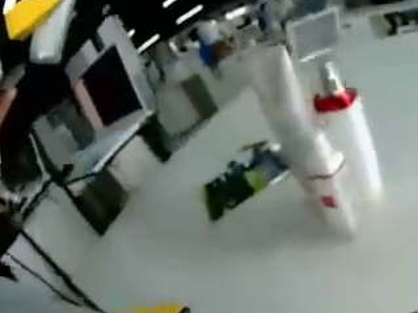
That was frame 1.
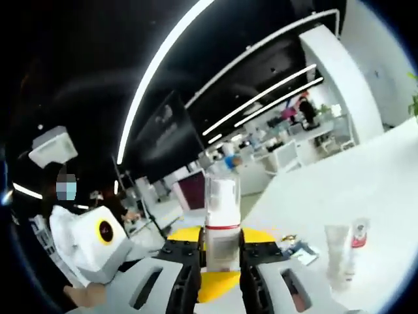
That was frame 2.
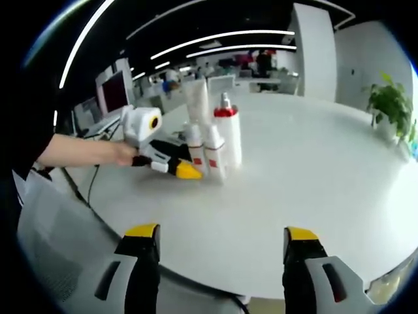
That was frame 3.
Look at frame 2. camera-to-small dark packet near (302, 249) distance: 33cm
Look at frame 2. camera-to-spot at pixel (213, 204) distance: 10cm
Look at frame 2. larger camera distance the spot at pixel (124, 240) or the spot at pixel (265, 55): The spot at pixel (265, 55)
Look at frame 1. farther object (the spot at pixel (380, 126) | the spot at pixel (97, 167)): The spot at pixel (97, 167)
